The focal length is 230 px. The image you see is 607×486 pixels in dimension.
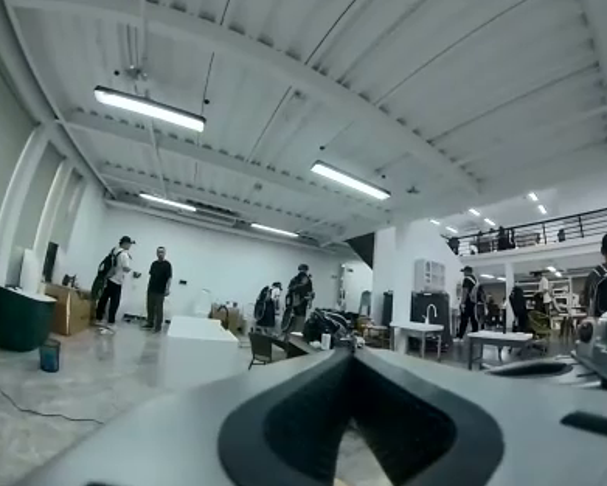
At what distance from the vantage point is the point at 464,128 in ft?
6.18

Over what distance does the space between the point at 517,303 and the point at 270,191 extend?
15.561ft

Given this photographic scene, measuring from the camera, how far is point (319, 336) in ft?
5.94

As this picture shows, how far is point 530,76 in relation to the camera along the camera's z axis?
3.489 feet

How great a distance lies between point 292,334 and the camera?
2.21 metres

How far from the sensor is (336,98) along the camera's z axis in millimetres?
1727

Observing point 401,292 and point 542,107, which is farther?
point 401,292

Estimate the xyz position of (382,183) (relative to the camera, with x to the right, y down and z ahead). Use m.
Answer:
(1.201, -0.921, 3.390)

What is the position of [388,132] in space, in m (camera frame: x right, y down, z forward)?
(0.780, -1.056, 1.980)

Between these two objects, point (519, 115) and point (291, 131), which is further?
point (291, 131)

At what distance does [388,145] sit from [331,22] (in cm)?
152.5

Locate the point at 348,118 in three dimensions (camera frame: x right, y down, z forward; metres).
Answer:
(0.425, -1.277, 2.185)

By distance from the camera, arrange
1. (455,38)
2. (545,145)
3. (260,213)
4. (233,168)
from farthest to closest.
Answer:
1. (260,213)
2. (233,168)
3. (545,145)
4. (455,38)

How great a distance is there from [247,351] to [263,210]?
9.397 ft

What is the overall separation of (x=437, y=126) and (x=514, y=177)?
1528 millimetres

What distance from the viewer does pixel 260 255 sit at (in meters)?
5.50

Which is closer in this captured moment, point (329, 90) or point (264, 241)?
point (329, 90)

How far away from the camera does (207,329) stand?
283.5cm

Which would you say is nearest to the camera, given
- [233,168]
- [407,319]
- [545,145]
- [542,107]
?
[542,107]

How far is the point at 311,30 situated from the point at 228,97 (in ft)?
3.65

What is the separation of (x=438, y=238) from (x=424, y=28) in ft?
14.66

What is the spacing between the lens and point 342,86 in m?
1.78

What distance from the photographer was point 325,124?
234.6 cm
